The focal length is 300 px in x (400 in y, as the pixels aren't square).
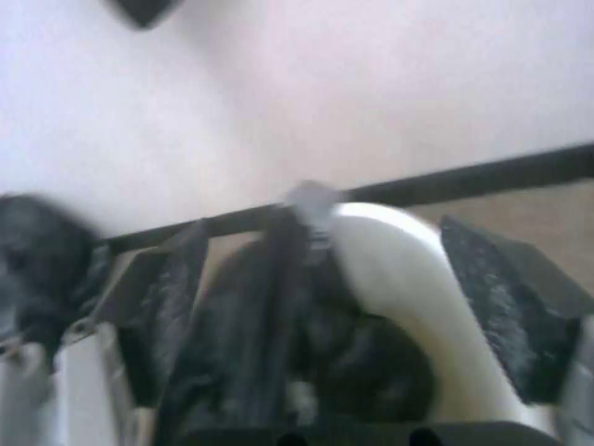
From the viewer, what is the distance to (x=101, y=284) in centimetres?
73.0

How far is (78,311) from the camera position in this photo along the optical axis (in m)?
0.688
